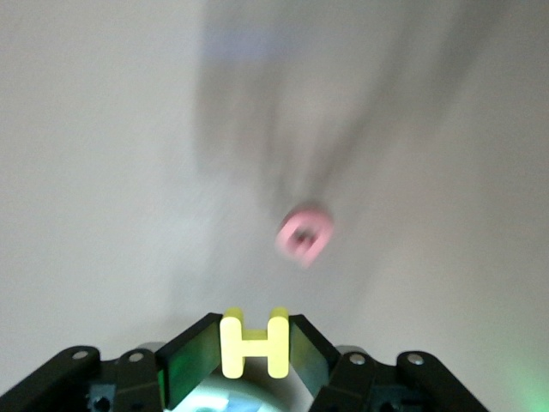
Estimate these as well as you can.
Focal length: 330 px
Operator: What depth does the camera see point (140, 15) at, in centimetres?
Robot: Roughly 16.2cm from the viewpoint.
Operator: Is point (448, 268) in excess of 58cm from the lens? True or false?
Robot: False
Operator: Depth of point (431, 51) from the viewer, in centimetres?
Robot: It's roughly 17.3cm from the lens.
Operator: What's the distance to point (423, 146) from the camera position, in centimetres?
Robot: It's 19.9cm away.
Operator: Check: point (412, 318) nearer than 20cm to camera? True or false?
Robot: False
